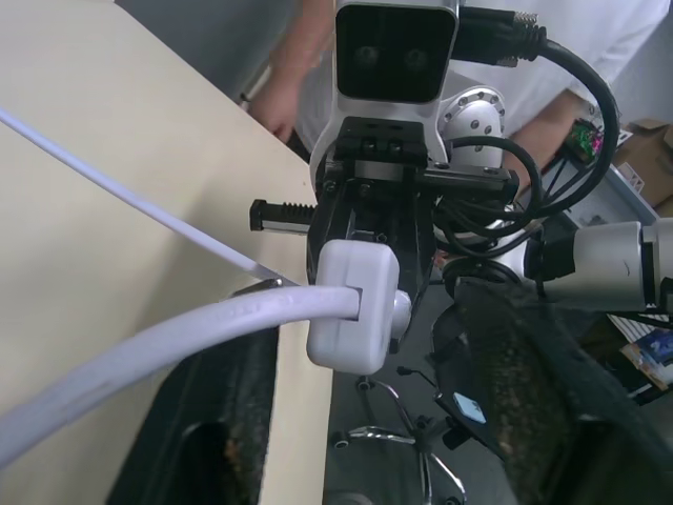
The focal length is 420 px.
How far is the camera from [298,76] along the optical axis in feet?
2.35

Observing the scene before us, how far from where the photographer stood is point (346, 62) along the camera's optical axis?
6.35 inches

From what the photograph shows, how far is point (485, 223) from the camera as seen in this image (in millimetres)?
260

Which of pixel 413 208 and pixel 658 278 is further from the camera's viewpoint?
pixel 658 278

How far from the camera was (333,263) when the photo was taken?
9.0cm

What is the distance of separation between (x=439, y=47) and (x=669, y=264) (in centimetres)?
23.0

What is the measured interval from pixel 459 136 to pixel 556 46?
0.13m

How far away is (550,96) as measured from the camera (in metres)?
0.77

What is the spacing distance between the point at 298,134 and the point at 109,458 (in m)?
0.70

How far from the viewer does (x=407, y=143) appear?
16.7cm

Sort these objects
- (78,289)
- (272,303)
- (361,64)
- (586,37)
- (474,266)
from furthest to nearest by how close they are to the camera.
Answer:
(586,37) → (474,266) → (78,289) → (361,64) → (272,303)

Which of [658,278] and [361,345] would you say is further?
[658,278]

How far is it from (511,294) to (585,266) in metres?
0.26

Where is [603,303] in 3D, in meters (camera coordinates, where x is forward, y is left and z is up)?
(0.303, -0.197, -0.037)

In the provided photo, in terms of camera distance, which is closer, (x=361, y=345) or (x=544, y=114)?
(x=361, y=345)

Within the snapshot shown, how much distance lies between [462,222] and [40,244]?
25.1 centimetres

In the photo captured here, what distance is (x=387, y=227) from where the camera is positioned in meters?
0.16

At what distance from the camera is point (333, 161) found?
16.9cm

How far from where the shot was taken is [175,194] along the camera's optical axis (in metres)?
0.37

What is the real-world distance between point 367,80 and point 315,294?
0.396 ft

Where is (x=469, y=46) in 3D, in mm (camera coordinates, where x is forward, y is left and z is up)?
(163, -53, 82)

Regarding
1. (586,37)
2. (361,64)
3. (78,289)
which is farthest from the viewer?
(586,37)

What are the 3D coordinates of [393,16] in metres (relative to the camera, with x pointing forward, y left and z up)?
(0.143, -0.020, 0.083)
